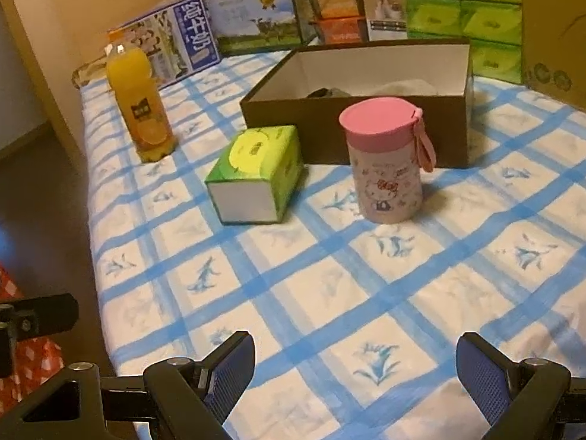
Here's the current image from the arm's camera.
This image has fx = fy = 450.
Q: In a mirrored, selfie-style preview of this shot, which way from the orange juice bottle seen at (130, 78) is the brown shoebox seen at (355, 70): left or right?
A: Left
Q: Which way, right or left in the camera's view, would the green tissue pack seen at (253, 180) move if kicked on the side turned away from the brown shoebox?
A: Right
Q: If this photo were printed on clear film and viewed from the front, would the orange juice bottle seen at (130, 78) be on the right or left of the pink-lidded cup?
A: Left
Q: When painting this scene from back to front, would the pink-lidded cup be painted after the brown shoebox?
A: Yes
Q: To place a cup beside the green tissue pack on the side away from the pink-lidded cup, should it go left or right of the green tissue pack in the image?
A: Left
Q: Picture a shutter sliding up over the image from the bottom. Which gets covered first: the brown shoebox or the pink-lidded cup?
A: The pink-lidded cup
